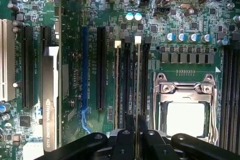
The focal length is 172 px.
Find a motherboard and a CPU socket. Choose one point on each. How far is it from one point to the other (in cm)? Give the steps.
Motherboard: pixel (113, 9), depth ≈ 19.0 cm
CPU socket: pixel (186, 109), depth ≈ 19.1 cm
Difference in the image plane ≈ 13.8 cm
Depth difference = 19.1 − 19.0 = 0.1 cm
Distance = √(difference in the image plane² + depth difference²) = √(13.8² + 0.1²) = 13.8 cm
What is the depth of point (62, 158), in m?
0.079
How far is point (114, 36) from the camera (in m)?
0.191
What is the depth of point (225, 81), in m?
0.191
